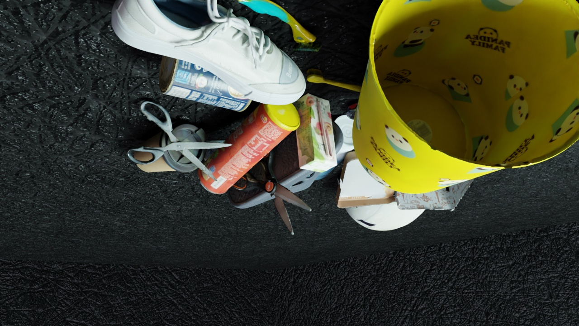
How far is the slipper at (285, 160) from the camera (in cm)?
79.5
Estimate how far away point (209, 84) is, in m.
0.506
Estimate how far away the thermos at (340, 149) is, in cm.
85.4
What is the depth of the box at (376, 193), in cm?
84.7
